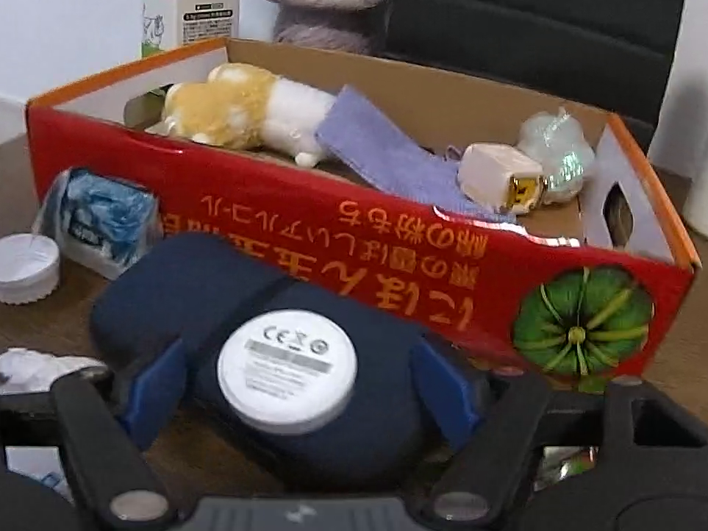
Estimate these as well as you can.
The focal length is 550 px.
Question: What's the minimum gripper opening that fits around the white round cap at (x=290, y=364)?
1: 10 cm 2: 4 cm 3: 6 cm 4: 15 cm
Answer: 2

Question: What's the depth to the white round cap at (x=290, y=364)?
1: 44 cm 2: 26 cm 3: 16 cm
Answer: 3

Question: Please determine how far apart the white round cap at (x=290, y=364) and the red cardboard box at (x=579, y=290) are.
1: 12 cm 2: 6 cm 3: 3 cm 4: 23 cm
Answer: 1

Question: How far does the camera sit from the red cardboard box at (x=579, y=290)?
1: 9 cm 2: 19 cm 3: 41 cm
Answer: 2

